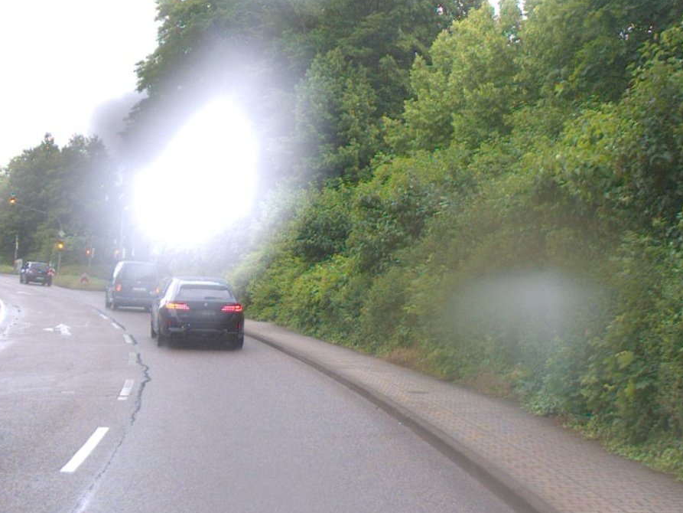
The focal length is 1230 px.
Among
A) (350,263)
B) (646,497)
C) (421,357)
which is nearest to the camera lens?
(646,497)

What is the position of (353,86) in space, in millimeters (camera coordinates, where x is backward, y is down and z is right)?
(-50565, -6611, 508)

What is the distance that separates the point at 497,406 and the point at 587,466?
494 centimetres

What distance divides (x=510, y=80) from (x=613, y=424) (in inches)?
895

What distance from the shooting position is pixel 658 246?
37.4ft

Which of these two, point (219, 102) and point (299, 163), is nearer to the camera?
point (299, 163)

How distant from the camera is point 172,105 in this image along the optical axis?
194 feet

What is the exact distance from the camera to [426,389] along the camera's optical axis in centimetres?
1768

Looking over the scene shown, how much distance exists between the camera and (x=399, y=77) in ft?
164

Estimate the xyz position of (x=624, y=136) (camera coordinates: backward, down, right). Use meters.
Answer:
(-12.48, -1.15, 2.86)

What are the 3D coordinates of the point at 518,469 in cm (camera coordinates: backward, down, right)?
(-997, 165, 144)

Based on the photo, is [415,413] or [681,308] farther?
[415,413]

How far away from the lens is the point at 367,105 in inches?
1957

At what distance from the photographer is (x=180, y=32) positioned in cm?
6082

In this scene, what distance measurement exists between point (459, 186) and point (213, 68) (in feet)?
116

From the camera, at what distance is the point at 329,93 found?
165ft

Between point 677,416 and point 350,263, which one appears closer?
point 677,416

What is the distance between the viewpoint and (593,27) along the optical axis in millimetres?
27190

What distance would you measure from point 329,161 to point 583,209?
34.6 m

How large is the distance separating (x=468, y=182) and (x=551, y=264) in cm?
766

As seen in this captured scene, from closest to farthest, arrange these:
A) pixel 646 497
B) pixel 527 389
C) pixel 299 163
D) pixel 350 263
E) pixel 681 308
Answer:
pixel 646 497
pixel 681 308
pixel 527 389
pixel 350 263
pixel 299 163

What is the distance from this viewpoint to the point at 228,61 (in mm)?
58005

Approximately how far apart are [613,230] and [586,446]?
10.2ft
